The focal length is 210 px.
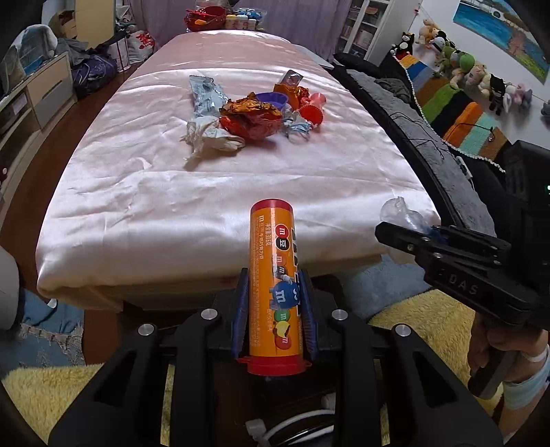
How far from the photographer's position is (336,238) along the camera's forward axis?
0.200 meters

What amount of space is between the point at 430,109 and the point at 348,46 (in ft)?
3.938

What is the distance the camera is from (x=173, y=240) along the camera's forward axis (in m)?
0.159

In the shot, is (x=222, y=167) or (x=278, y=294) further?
(x=222, y=167)

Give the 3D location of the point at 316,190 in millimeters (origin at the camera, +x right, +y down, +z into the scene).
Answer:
(43, -33, 220)

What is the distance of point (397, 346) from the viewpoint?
0.054 meters

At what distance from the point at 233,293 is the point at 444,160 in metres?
1.205

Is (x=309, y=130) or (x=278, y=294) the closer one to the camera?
(x=278, y=294)

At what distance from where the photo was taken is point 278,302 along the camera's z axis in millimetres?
93

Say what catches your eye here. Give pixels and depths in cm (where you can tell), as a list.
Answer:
- purple bowl [271, 100]
- yellow shaggy rug [426, 319]: 27.1 cm
- silver-blue packet [206, 94]: 25.1 cm
- orange foil wrapper [249, 118]: 21.7 cm
- orange candy tube [275, 275]: 10.2 cm
- dark sofa [406, 113]: 100.9 cm

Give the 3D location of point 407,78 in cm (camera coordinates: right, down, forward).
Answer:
(107.6, -117.2, 118.2)

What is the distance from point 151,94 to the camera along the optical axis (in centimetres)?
27.4

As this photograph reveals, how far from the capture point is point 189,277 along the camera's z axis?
167mm

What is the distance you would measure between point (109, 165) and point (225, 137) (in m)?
0.144

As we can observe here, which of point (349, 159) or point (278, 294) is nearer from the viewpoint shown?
point (278, 294)

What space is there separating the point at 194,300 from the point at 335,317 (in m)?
0.354

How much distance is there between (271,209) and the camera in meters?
0.122

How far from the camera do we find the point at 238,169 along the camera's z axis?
0.216 meters
